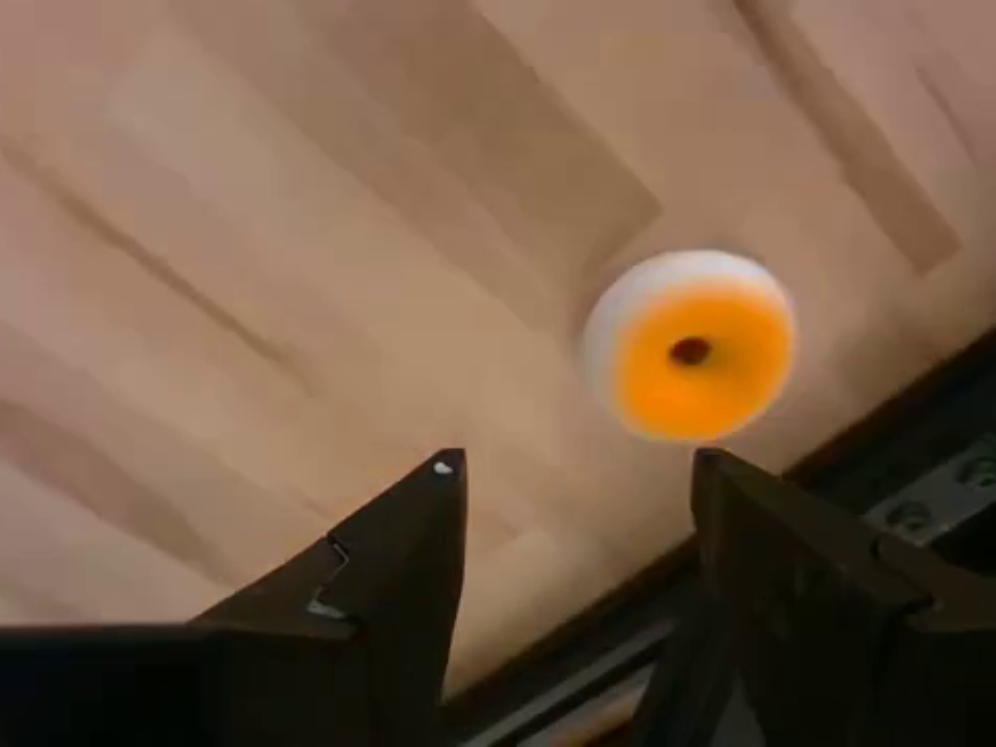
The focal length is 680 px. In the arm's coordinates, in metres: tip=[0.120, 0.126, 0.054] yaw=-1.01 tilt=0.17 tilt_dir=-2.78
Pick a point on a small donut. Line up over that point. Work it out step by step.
Small donut: pixel (692, 324)
Spot straight below the gripper: (583, 324)
Error right in the picture ≈ 0.024 m
Error up in the picture ≈ 0.002 m
Picture right, in the arm's axes = (cos(yaw), sin(yaw)) = (cos(-1.01), sin(-1.01)) = (0.532, -0.847)
Picture up, in the arm's axes = (-sin(yaw), cos(yaw)) = (0.847, 0.532)
Move = error right × picture right + error up × picture up = 0.024 × (0.532, -0.847) + 0.002 × (0.847, 0.532) = (0.014, -0.019) m
New position = tip + move = (0.120, 0.126) + (0.014, -0.019) = (0.134, 0.107) m
Length of the move = √(0.014² + (-0.019)²) = 0.024 m
Lined up already (within 0.02 m)? 0.024 ≥ 0.02, so no
